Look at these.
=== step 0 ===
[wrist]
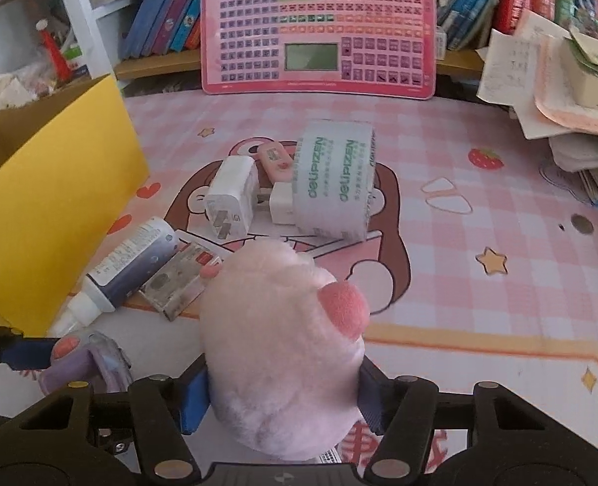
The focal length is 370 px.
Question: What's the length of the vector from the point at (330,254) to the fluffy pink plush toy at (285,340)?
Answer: About 0.158 m

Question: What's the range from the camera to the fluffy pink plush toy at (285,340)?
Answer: About 0.109 m

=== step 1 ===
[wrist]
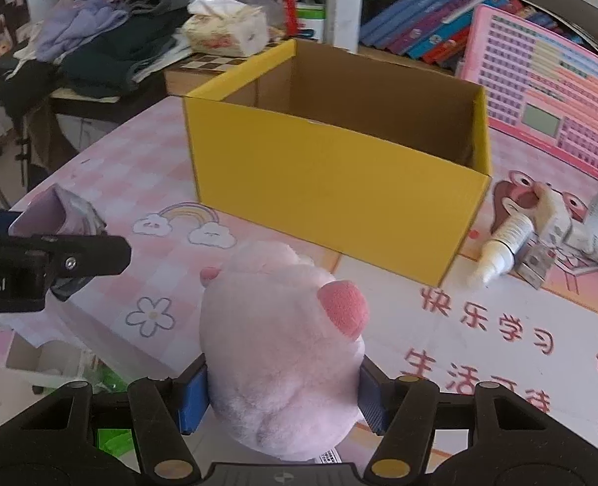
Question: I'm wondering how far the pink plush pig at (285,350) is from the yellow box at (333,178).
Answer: About 0.184 m

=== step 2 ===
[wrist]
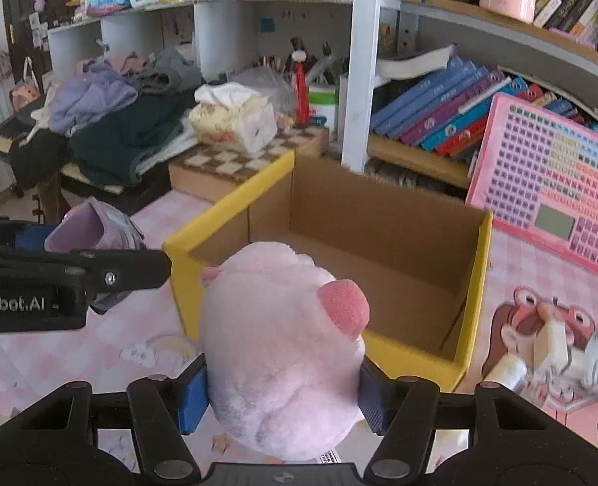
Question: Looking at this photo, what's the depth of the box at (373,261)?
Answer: About 0.455 m

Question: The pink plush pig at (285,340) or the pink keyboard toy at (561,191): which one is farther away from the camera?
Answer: The pink keyboard toy

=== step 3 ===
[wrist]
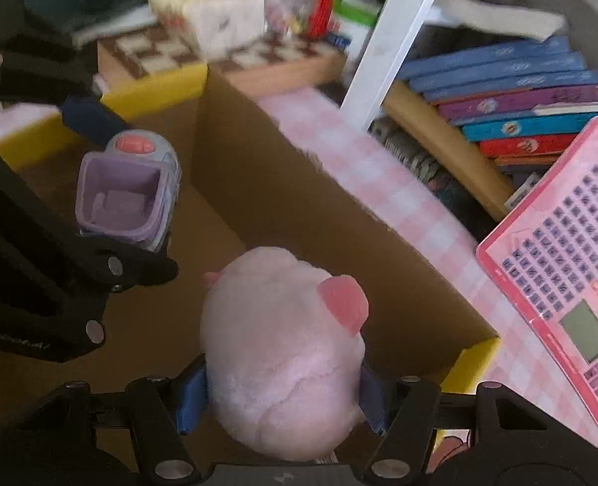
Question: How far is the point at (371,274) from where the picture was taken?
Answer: About 0.197 m

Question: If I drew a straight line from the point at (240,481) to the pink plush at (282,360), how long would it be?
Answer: About 0.058 m

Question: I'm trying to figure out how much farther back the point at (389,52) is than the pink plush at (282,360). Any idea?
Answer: About 0.258 m

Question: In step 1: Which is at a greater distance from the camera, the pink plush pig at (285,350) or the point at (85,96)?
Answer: The point at (85,96)

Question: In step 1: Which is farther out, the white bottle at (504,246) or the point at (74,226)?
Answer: The white bottle at (504,246)

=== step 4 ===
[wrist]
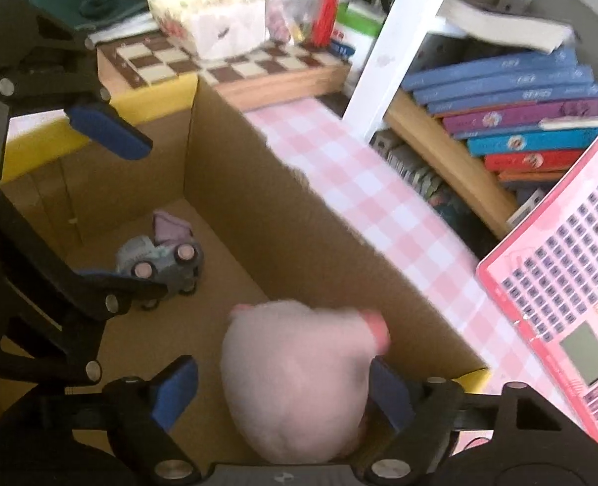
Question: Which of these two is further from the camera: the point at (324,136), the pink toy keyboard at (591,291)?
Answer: The point at (324,136)

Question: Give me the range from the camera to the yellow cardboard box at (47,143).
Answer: About 0.163 m

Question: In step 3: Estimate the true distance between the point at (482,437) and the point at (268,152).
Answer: About 0.187 m

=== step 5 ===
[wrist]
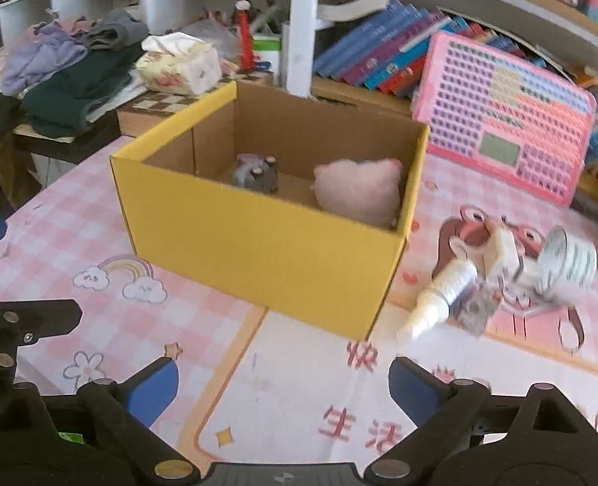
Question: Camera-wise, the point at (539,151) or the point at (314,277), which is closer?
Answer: The point at (314,277)

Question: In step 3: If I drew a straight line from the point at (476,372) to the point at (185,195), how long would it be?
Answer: About 0.251 m

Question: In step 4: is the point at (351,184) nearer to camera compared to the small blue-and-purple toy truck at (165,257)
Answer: No

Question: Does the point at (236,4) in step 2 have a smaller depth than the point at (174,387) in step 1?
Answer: No

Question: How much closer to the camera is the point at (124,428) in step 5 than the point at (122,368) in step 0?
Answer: 0.097 m

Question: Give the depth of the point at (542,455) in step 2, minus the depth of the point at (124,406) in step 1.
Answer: -0.029 m

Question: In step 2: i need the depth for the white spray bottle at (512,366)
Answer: About 0.299 m

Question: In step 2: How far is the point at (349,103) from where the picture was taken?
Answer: About 0.600 m

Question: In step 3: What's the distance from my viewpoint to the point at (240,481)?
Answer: About 0.050 m

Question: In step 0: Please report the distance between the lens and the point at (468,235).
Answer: About 0.265 m

